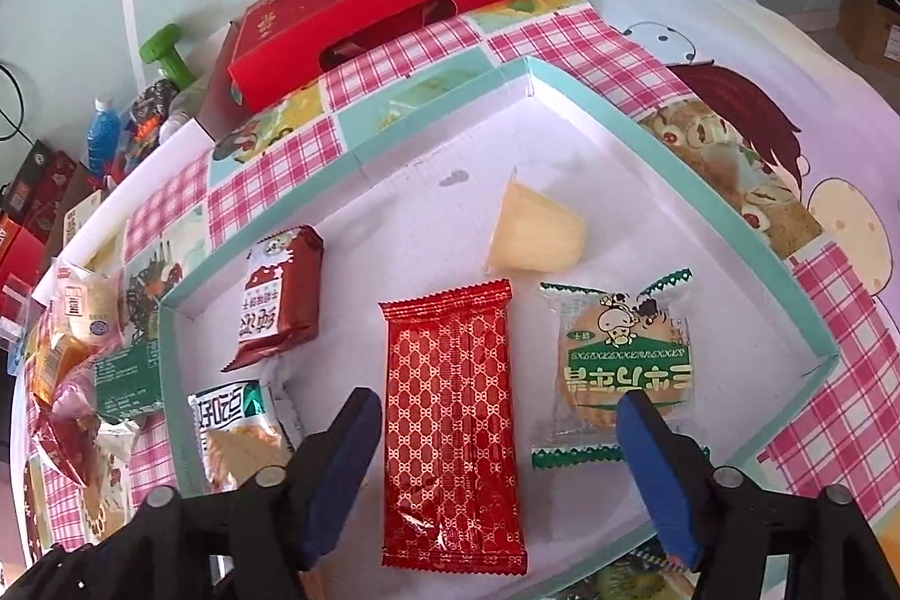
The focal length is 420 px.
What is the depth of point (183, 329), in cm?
22.4
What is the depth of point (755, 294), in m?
0.155
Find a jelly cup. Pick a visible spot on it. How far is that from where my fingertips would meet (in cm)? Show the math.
Where the fingertips would meet: at (498, 398), depth ≈ 12.9 cm
Jelly cup: at (535, 234), depth ≈ 17.0 cm
Ahead = object depth − fingertip depth = 17.0 − 12.9 = 4.1 cm
Right of the fingertips ≈ 1.6 cm
Down from the fingertips ≈ -5.7 cm
Distance = √(ahead² + right² + down²) = √(4.1² + 1.6² + (-5.7)²) = 7.2 cm
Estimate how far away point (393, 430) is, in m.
0.163
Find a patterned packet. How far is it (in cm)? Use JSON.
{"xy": [451, 416], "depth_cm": 16.0}
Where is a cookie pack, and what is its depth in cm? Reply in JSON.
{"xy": [613, 348], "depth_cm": 14.7}
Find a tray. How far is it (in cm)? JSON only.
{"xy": [744, 241], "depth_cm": 15.1}
